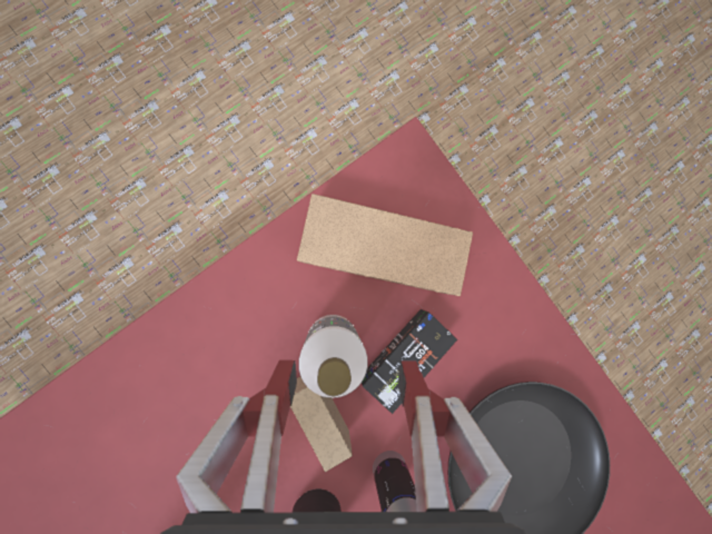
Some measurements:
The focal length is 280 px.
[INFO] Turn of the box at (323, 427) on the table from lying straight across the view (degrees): 62 deg
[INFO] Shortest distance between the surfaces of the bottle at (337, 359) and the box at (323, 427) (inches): 0.3 inches
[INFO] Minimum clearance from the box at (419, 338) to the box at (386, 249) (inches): 1.1 inches
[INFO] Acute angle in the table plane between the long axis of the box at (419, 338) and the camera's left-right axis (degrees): 46 deg
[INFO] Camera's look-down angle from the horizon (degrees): 84 deg
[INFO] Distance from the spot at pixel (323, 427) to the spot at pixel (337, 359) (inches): 5.2 inches
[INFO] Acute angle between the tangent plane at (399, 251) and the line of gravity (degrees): 90 deg
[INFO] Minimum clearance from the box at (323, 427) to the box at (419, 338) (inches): 1.8 inches
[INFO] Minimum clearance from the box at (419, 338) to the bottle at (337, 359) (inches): 1.1 inches
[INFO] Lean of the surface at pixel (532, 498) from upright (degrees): 90 deg
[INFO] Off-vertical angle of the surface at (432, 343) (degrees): 90 deg
